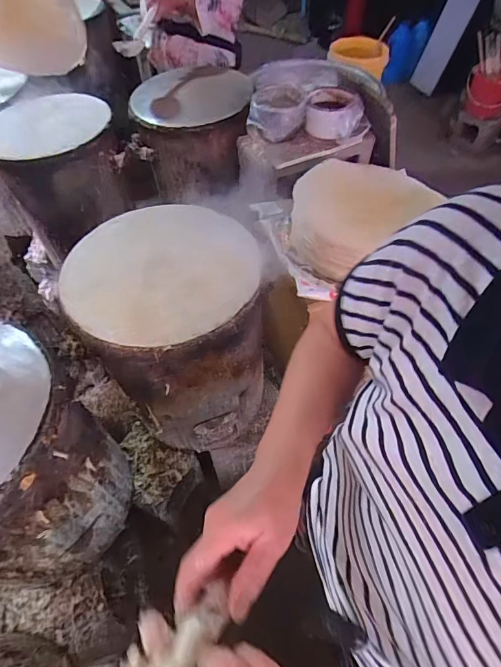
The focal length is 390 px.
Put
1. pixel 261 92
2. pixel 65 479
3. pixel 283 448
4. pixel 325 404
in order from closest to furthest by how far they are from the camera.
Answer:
1. pixel 283 448
2. pixel 325 404
3. pixel 65 479
4. pixel 261 92

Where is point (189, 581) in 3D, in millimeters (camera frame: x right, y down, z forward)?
(-45, 183, 289)

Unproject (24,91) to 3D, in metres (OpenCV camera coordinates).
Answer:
(-0.690, -0.741, 1.199)

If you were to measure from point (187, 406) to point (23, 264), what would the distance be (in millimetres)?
1103

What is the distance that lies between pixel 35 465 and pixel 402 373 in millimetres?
510

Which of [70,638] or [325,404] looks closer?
[325,404]

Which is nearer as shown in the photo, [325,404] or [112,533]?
[325,404]

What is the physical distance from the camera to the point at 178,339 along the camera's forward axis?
2.123 feet

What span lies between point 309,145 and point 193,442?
0.860 m

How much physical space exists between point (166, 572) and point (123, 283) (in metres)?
1.006

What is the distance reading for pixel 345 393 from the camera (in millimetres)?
415

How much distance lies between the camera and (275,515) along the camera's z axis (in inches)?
12.36

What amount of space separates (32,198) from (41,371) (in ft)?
2.672

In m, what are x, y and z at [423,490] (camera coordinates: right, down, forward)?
(0.115, 0.104, 0.259)

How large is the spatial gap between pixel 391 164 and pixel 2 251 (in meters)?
1.064

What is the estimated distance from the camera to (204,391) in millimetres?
791

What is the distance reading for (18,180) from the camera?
1.129m

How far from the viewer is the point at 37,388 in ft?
1.951

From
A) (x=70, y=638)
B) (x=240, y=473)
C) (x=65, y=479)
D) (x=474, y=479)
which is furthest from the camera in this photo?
(x=240, y=473)

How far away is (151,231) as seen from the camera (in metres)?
0.772

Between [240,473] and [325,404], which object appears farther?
[240,473]

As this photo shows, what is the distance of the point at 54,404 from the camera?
1.964 ft

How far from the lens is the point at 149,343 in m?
0.642
